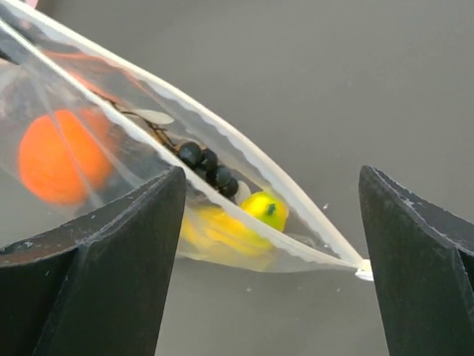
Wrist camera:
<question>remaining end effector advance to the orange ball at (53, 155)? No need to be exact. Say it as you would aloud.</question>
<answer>eighty-three millimetres</answer>
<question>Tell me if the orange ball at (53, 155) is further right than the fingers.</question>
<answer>no</answer>
